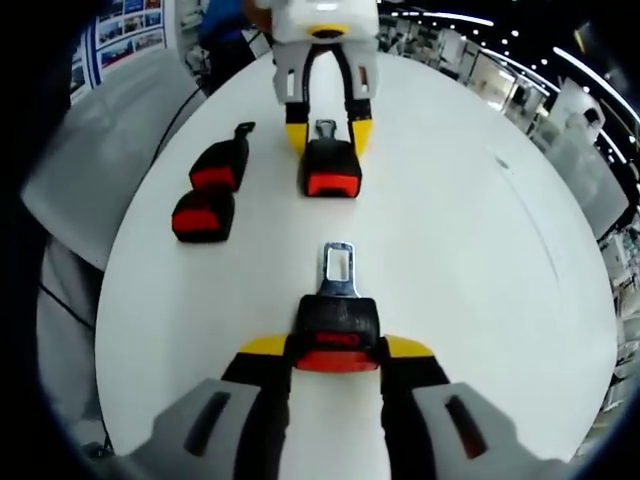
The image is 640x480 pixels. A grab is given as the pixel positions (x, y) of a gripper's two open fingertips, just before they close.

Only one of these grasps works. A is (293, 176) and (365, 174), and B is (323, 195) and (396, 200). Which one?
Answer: A

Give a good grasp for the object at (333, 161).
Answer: [[293, 170], [364, 171]]

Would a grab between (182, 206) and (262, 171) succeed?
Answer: Yes

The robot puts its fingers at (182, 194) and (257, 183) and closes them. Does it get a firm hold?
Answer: Yes

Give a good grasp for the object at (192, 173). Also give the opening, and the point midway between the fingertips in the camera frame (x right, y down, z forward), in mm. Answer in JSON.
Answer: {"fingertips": [[188, 188], [252, 183]], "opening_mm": 74, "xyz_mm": [-108, -58, 185]}

